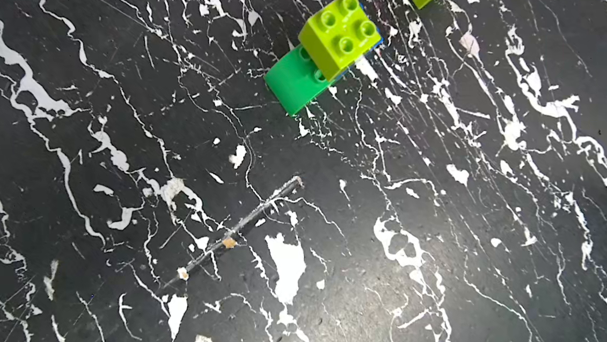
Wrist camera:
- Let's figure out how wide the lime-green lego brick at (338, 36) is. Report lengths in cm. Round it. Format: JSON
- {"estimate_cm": 4}
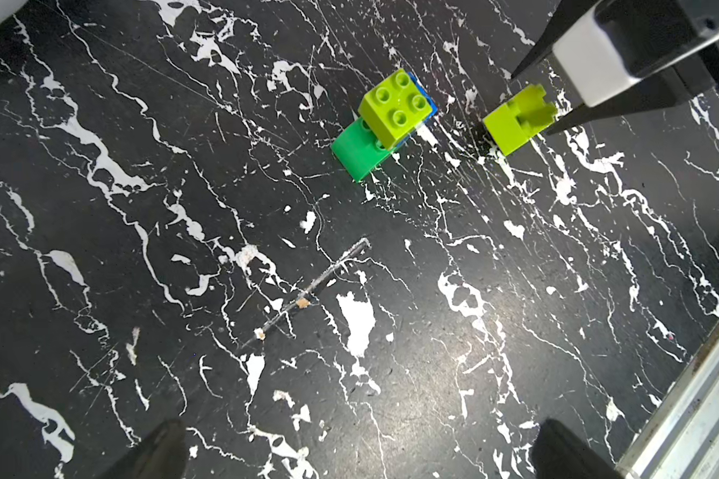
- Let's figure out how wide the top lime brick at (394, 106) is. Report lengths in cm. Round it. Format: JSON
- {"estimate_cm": 4}
